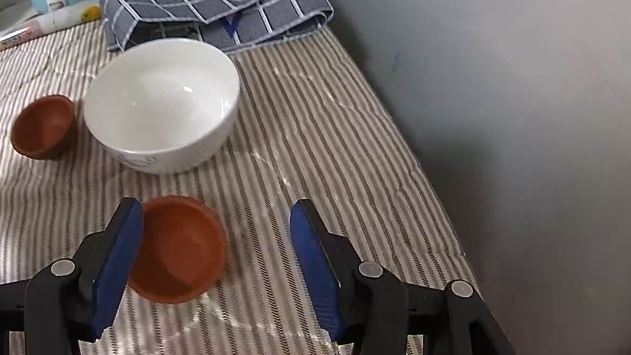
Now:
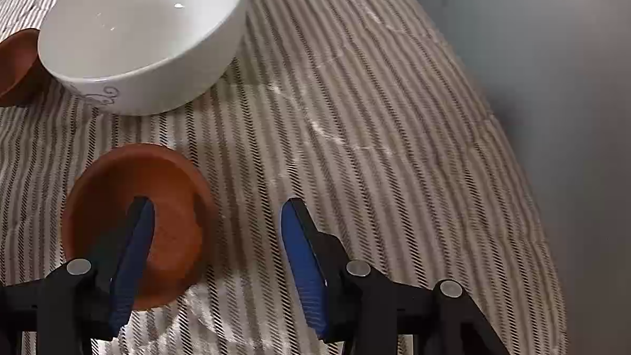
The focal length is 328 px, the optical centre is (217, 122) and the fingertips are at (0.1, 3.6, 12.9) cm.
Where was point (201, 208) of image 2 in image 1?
[213, 239]
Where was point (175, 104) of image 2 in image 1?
[188, 167]
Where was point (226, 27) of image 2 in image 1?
[230, 116]
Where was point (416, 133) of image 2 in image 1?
[356, 184]
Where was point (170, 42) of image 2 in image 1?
[188, 124]
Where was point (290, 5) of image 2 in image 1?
[266, 87]
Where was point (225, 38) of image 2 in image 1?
[228, 123]
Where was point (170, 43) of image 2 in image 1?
[188, 126]
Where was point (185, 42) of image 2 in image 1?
[201, 127]
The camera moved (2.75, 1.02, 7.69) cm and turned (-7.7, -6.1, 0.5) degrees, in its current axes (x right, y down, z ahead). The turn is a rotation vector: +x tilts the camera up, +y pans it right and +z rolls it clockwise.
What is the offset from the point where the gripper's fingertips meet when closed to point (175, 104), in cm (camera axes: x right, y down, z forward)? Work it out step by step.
Match in image 1: (188, 167)
Lens distortion: small
Corrected for the turn = (188, 167) rotated by (7.7, 6.1, -0.5) degrees = (223, 123)
Parallax in x = 223 − 175 = 48 px
Pixels from centre = 223 − 217 = 6 px
Depth = (focal length × move right − pixels from centre × move ahead) ÷ parallax = (328 × 2.75 − 6 × 7.69) ÷ 48 = (902 − 46.14) ÷ 48 = 855.86 ÷ 48 = 17.8 cm
Right of the camera = (x − centre x) × depth ÷ focal length = (175 − 217) × 17.8 ÷ 328 = -2.3 cm
Down from the camera = (y − centre y) × depth ÷ focal length = (104 − 122) × 17.8 ÷ 328 = -1.0 cm
From the fingertips = (right, down, depth) − fingertips = (-2.3, -1.0, 17.8) − (0.1, 3.6, 12.9) = (-2.4, -4.6, 4.9) cm
Is that point where the fingertips would close? no
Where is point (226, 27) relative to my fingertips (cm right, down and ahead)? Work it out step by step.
Match in image 1: (230, 116)
Lens distortion: too large to triangulate
Depth ≈ 14.3 cm
Right of the camera ≈ 0.4 cm
Down from the camera ≈ -4.3 cm
From the fingertips = (right, down, depth) − fingertips = (0.4, -4.3, 14.3) − (0.1, 3.6, 12.9) = (0.3, -7.9, 1.4) cm
Is that point where the fingertips would close? no
